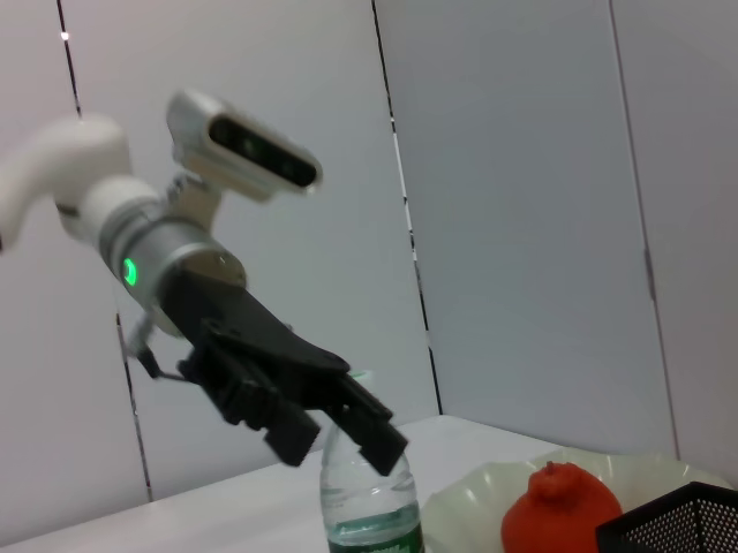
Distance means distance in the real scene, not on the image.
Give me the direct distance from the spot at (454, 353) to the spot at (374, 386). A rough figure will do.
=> About 12 centimeters, straight-line.
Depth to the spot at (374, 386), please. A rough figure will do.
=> That's 98 centimeters.
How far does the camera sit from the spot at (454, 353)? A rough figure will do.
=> Looks like 96 centimeters.
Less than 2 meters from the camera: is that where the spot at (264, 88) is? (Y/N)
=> Y
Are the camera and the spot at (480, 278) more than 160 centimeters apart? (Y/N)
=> N
